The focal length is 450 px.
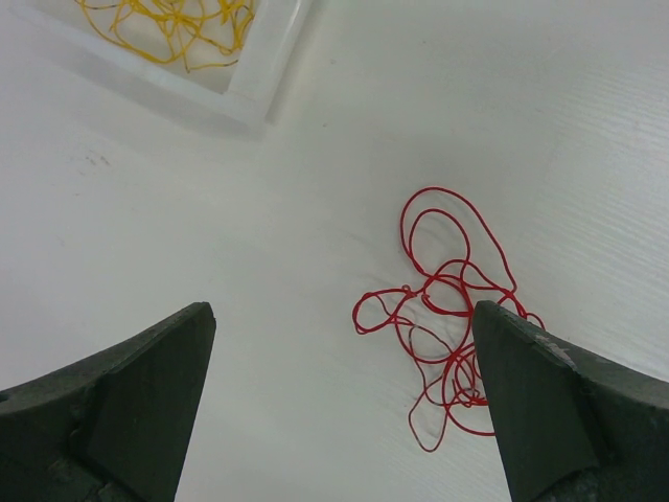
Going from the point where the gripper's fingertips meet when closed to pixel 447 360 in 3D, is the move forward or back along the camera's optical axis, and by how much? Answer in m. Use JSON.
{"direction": "forward", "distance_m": 0.143}

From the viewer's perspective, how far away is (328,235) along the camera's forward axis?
12.49 inches

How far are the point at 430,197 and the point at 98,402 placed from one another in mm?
243

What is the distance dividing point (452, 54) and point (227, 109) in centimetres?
14.7

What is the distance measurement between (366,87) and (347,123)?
2.7cm

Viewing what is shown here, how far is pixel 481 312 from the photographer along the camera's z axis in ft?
0.455

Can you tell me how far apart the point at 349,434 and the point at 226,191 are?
200 millimetres

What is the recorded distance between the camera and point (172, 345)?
4.49 inches

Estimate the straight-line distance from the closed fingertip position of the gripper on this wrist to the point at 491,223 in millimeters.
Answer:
165

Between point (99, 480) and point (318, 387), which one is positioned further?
point (318, 387)

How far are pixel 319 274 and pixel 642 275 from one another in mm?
199

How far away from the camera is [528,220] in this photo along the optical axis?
27.1cm

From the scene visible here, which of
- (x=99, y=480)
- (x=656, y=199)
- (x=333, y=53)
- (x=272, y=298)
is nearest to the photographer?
(x=99, y=480)

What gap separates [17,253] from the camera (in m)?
0.433

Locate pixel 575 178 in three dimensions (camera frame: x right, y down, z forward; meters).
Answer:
(0.142, -0.043, 0.260)

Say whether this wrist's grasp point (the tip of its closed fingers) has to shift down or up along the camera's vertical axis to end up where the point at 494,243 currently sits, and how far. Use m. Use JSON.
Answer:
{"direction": "up", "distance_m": 0.024}

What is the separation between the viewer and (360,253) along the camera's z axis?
1.017 ft

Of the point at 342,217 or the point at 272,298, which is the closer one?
the point at 342,217

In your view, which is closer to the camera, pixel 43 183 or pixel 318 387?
pixel 318 387

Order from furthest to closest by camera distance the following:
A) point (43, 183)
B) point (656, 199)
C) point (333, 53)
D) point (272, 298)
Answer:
1. point (43, 183)
2. point (272, 298)
3. point (333, 53)
4. point (656, 199)

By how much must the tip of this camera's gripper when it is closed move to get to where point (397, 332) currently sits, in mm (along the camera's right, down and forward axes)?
(40, 36, 154)

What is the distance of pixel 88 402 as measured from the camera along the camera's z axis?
0.078 meters

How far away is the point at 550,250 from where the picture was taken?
26.7 cm

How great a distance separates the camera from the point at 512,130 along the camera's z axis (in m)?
0.271

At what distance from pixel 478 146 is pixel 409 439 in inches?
7.83

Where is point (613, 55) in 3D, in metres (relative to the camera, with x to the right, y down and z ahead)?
(0.158, -0.111, 0.250)

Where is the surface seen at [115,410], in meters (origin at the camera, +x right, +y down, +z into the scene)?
(-0.042, 0.030, 0.086)
